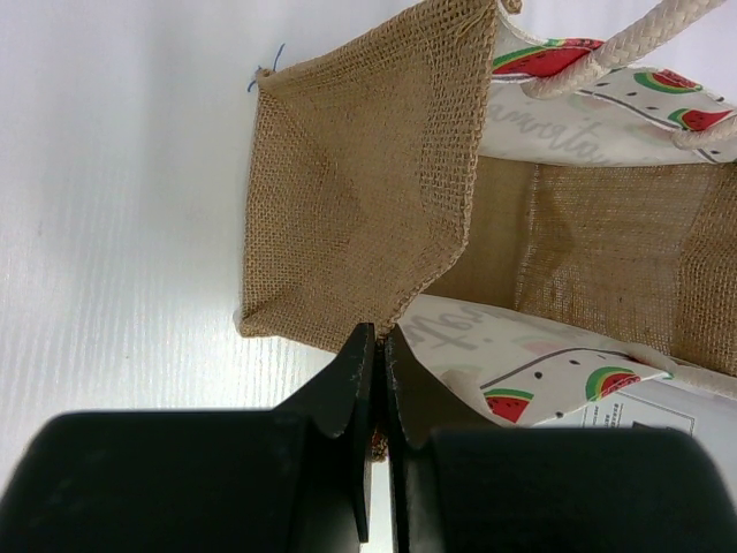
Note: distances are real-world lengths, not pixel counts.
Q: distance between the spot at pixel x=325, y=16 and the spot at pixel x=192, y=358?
roughly 19.8 centimetres
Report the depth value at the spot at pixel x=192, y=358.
roughly 23.4 centimetres
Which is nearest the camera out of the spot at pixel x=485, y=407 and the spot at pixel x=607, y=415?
the spot at pixel x=485, y=407
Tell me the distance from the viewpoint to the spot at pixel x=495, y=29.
roughly 10.6 centimetres
